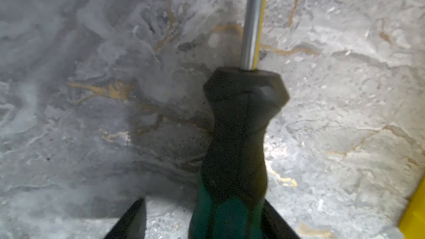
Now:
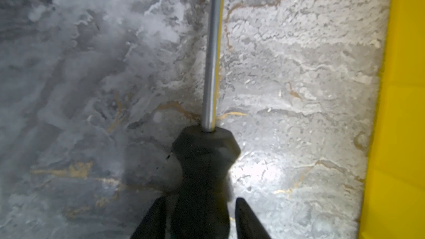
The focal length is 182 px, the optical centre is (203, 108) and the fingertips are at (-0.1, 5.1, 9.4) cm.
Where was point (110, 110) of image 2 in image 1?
[159, 23]
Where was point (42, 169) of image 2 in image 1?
[80, 83]
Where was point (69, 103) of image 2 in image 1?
[114, 6]
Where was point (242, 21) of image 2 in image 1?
out of view
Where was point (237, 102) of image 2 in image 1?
[312, 36]
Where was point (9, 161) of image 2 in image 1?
[45, 67]
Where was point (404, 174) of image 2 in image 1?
out of view
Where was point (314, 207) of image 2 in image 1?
[366, 176]
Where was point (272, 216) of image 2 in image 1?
[317, 177]
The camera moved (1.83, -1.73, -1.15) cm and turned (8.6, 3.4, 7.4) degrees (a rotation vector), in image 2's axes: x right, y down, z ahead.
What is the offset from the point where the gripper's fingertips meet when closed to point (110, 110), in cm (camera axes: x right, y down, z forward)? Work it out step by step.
Same point in image 1: (159, 23)
Lens distortion: small
Without the rotation = (159, 23) rotated by (-8.6, -3.4, -7.4) degrees = (142, 60)
Parallax in y = 60 - 110 = -50 px
Pixels from centre = 60 - 108 = -48 px
Depth = (focal length · move down - pixels from centre · move ahead) / parallax = (182 · (-1.73) - (-48) · (-1.15)) / (-50) = (-314.86 - 55.2) / (-50) = -370.06 / (-50) = 7.4 cm
Right of the camera = (x - centre x) · depth / focal length = (110 - 203) · 7.4 / 182 = -3.8 cm
Down from the camera = (y - centre y) · depth / focal length = (110 - 108) · 7.4 / 182 = 0.1 cm
Offset = (right, down, depth) - fingertips = (-3.8, 0.1, 7.4) - (-0.1, 5.1, 9.4) = (-3.7, -5.0, -2.0) cm
Between the fingers? no
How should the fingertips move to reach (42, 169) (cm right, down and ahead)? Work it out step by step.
Same point in image 1: (80, 83)
Lens distortion: small, but non-square pixels can throw off triangulation
Depth ≈ 8.0 cm
Right of the camera ≈ -7.0 cm
Down from the camera ≈ 2.5 cm
Offset = (right, down, depth) - fingertips = (-7.0, 2.5, 8.0) - (-0.1, 5.1, 9.4) = (-6.9, -2.6, -1.4) cm
Between the fingers? no
